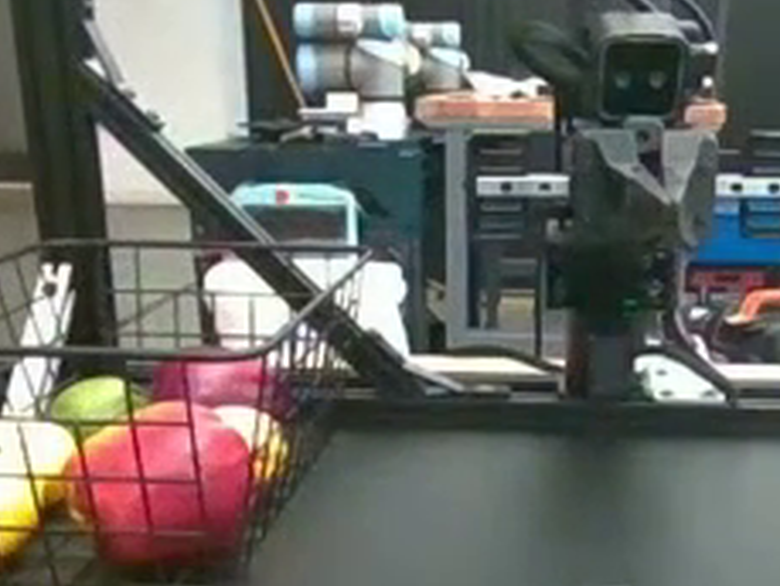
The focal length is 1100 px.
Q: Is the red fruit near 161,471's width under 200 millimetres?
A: Yep.
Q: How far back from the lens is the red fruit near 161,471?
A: ~512 millimetres.
